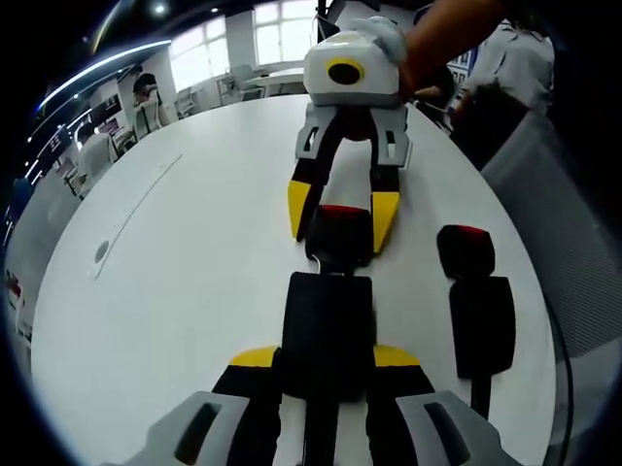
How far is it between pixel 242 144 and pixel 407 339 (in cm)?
36.6

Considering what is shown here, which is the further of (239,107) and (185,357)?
(239,107)

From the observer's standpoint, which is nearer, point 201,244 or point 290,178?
point 201,244

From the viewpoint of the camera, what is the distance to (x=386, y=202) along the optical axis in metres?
0.146

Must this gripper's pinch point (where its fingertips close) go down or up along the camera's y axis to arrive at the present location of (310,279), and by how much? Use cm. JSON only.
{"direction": "up", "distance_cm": 4.0}

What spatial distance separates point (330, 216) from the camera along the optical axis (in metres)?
0.156

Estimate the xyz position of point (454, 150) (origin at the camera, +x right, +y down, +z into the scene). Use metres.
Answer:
(0.259, -0.187, 0.304)

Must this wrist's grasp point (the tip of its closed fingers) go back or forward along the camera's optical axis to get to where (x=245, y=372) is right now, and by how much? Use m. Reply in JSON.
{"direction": "back", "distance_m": 0.041}

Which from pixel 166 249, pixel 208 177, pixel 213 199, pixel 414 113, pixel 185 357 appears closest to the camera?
pixel 185 357

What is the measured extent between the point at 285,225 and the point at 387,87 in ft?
0.494

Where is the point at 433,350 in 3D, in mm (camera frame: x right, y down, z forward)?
(79, 72, 115)

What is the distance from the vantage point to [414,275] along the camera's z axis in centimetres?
15.2

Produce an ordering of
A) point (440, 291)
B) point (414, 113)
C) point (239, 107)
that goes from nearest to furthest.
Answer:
1. point (440, 291)
2. point (414, 113)
3. point (239, 107)

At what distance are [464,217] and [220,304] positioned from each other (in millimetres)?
258

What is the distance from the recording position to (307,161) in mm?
165

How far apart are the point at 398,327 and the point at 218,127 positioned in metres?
0.543

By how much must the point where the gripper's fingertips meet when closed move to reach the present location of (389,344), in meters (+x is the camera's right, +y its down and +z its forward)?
(0.042, 0.006, 0.006)

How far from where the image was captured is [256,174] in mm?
244

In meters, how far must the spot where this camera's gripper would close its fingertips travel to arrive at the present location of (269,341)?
0.039

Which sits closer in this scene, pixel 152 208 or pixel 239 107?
pixel 152 208

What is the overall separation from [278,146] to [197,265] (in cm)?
22.6

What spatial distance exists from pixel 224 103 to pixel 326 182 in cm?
499.4

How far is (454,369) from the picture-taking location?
0.104 meters

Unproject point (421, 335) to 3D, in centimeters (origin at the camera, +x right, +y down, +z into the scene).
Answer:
(7.1, 6.2, 12.3)

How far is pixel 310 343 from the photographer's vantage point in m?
0.093

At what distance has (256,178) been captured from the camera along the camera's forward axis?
0.237 m

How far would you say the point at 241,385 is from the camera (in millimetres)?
65
